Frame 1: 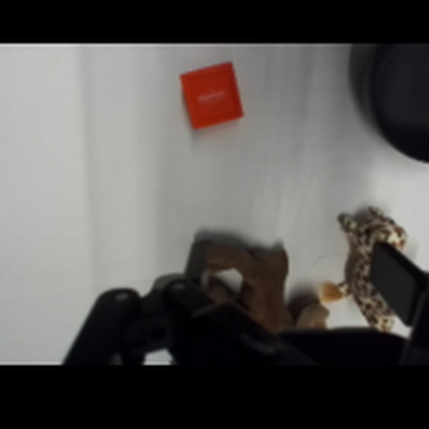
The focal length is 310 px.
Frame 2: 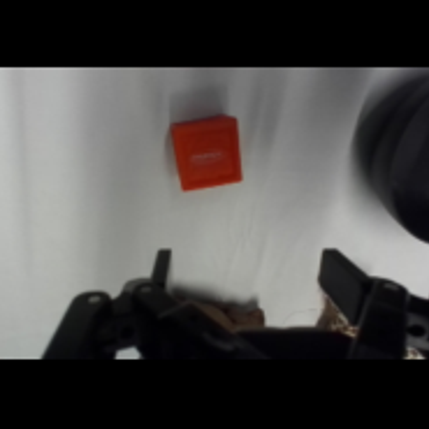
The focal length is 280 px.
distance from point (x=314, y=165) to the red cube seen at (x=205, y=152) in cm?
It's about 13.6 centimeters.
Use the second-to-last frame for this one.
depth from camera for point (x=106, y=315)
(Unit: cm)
Depth: 9.6 centimeters.
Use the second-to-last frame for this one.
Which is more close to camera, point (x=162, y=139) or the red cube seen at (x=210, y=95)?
The red cube seen at (x=210, y=95) is closest.
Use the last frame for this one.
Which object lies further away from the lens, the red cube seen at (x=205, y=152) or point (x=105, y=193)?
Point (x=105, y=193) is more distant.
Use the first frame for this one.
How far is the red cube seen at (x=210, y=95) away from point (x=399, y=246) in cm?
Straight line: 27.3 centimeters.
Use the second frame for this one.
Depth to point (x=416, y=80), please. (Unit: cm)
Roughly 29.1 centimeters.
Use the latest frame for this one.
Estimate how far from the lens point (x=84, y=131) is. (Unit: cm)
Approximately 26.4 centimeters.
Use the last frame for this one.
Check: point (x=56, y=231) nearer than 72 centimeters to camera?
Yes
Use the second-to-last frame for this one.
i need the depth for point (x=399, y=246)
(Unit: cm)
Close to 34.7 centimeters.
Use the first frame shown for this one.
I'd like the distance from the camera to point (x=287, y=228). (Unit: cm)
Estimated at 40.7 centimeters.
